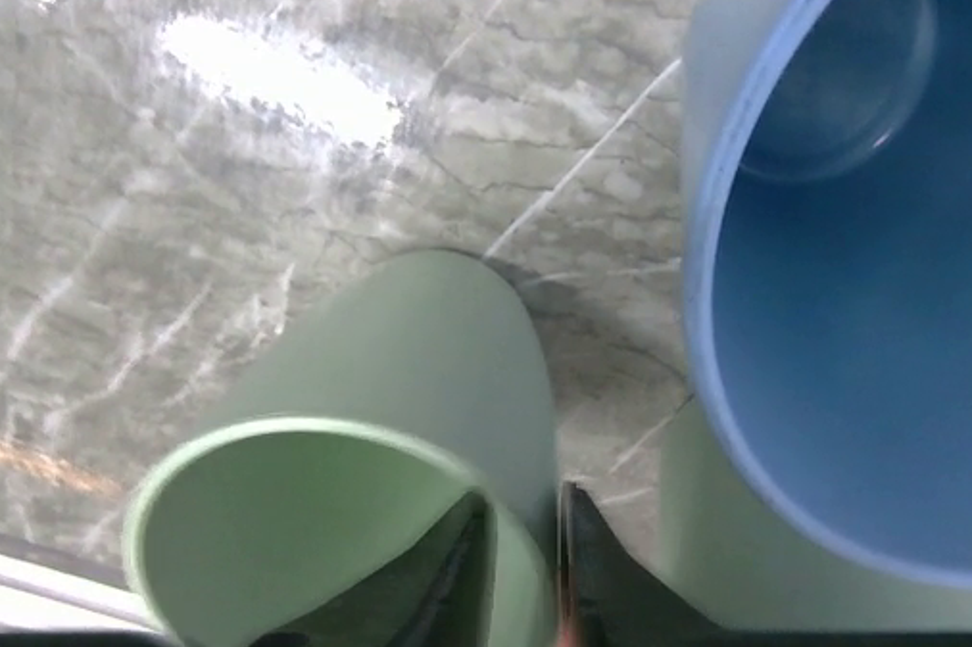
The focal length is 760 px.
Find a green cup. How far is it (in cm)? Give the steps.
Position in the image: (404, 398)
Opposite edges: (199, 424), (554, 501)
Span in the image = sqrt((554 - 199)^2 + (501 - 424)^2) = 363 px
Actual span: about 6.1 cm
Depth = focal length * actual span / span in the image = 760 * 6.1 / 363 = 12.8 cm
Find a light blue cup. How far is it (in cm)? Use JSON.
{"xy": [919, 129], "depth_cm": 17.9}
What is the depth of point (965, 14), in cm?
16.4
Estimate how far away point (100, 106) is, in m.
0.190
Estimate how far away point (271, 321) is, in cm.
22.2
